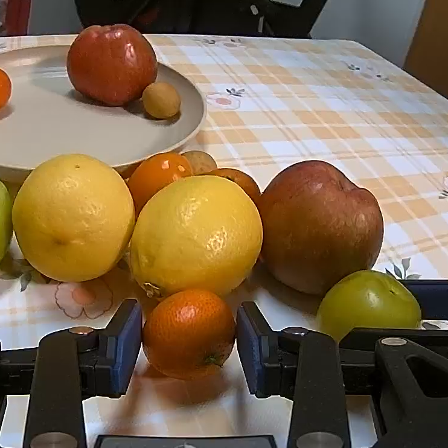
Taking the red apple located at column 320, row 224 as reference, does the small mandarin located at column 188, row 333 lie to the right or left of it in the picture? left
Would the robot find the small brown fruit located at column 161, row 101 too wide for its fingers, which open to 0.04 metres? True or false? false
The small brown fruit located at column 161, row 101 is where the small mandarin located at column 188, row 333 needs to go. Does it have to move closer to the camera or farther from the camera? farther
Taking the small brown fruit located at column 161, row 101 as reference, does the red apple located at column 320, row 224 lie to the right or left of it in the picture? right
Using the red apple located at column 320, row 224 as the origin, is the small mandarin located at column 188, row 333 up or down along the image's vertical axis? down
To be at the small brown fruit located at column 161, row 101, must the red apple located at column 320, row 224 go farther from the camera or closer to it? farther
